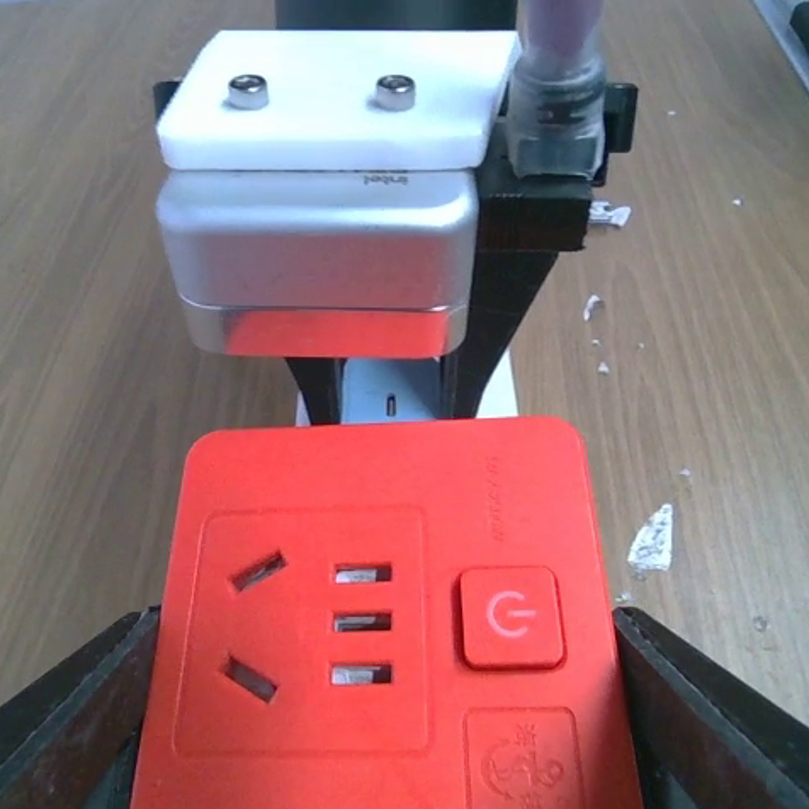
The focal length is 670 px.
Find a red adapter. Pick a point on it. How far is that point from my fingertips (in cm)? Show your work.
Where the fingertips would meet: pixel (386, 654), depth ≈ 9.5 cm
Red adapter: pixel (386, 641), depth ≈ 8.3 cm
Ahead = object depth − fingertip depth = 8.3 − 9.5 = -1.2 cm
Right of the fingertips ≈ 0.0 cm
Down from the fingertips ≈ -0.6 cm
Distance = √(ahead² + right² + down²) = √((-1.2)² + 0.0² + (-0.6)²) = 1.3 cm
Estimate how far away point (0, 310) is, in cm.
33.5
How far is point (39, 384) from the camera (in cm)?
30.1
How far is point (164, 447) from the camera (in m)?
0.27
